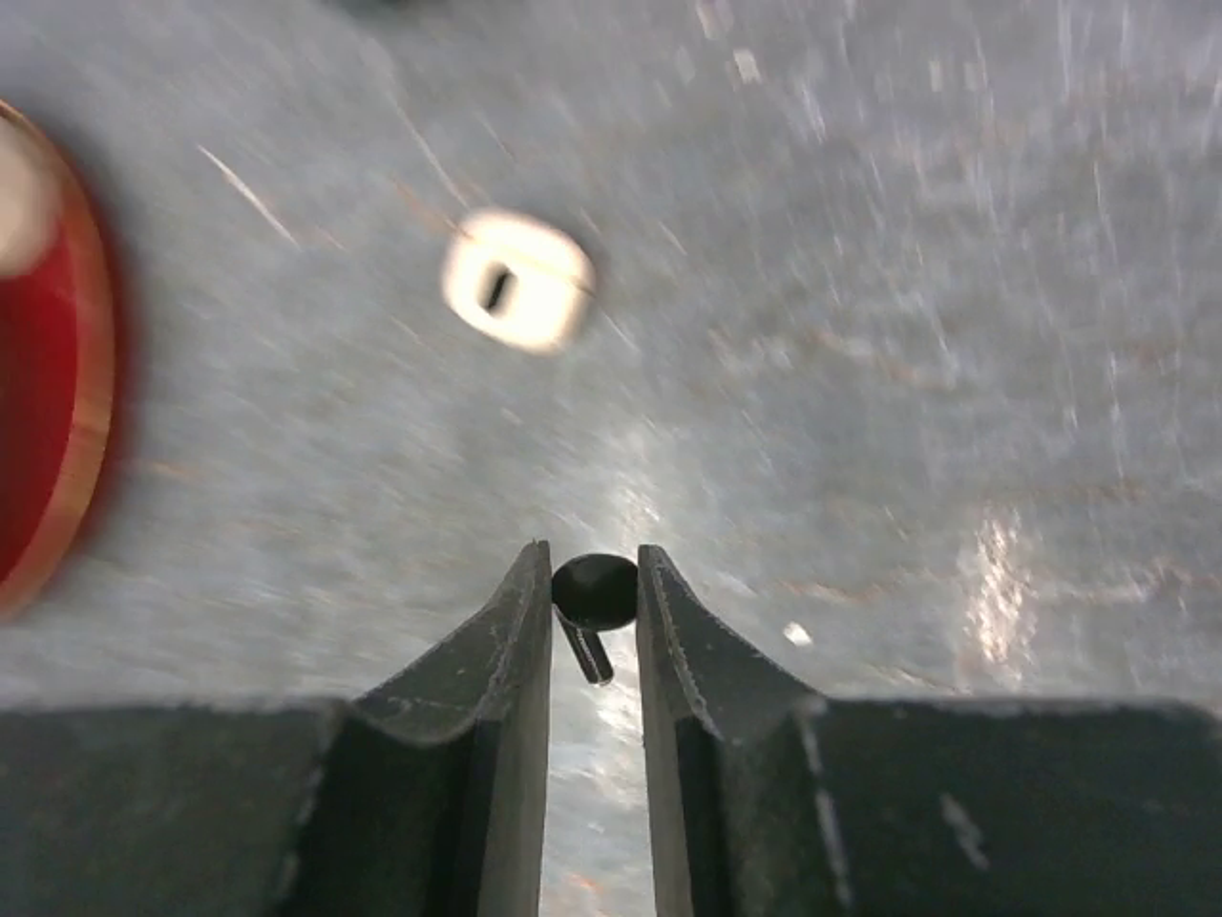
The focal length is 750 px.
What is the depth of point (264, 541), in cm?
34.2
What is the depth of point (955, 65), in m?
0.243
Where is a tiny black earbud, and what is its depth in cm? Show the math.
Pixel: (592, 589)
Edges: (558, 618), (634, 618)
Size in pixels = 634 - 558 = 76 px
Actual size ~ 1.1 cm
Depth = focal length * actual size / size in pixels = 750 * 1.1 / 76 = 10.9 cm
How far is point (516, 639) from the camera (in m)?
0.097
